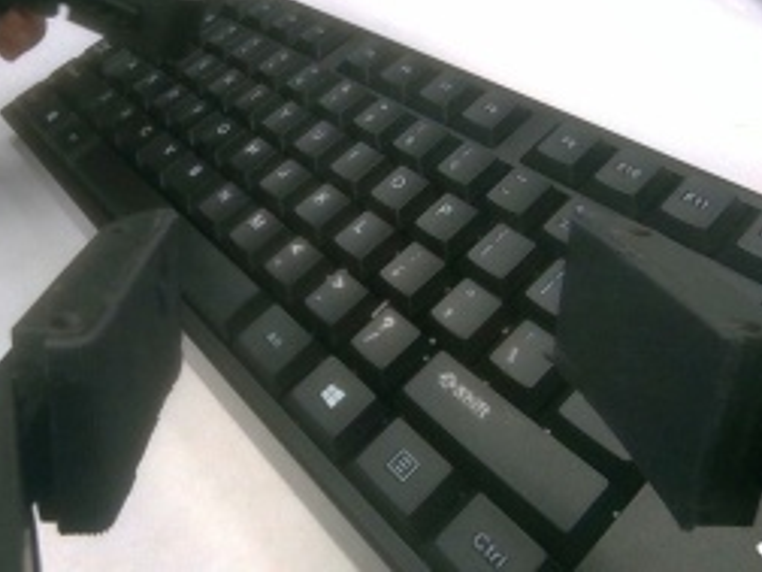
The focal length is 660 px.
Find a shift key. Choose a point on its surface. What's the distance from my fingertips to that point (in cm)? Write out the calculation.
Where the fingertips would meet: pixel (362, 247), depth ≈ 11.2 cm
Shift key: pixel (539, 476), depth ≈ 13.4 cm
Forward = object depth − fingertip depth = 13.4 − 11.2 = 2.2 cm
Right of the fingertips ≈ 3.8 cm
Down from the fingertips ≈ 4.8 cm
Straight-line distance = √(forward² + right² + down²) = √(2.2² + 3.8² + 4.8²) = 6.5 cm
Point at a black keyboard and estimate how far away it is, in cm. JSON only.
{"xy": [379, 186], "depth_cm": 19.8}
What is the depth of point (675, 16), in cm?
24.9
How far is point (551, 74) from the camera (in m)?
0.245
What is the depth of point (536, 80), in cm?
24.5
